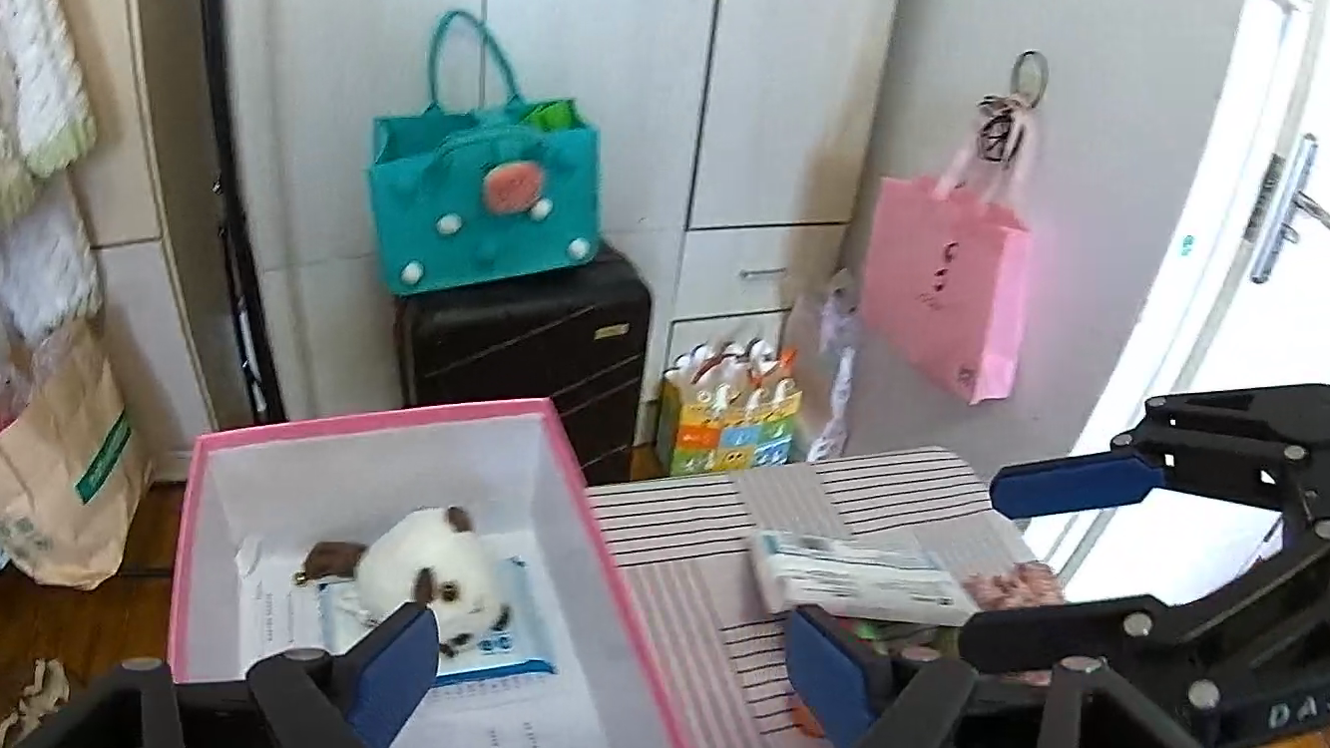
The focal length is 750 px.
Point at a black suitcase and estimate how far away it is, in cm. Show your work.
Pixel: (564, 334)
Edges: (396, 340), (643, 369)
Apparent size = sqrt((643 - 396)^2 + (369 - 340)^2) = 249 px
True size ≈ 34.9 cm
Distance = focal length * true size / apparent size = 750 * 34.9 / 249 = 105.1 cm
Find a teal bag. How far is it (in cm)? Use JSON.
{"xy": [481, 194], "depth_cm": 84.9}
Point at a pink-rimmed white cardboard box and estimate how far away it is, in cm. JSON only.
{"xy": [587, 740], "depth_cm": 36.2}
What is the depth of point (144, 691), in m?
0.07
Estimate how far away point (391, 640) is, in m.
0.12
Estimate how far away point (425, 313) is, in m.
0.91
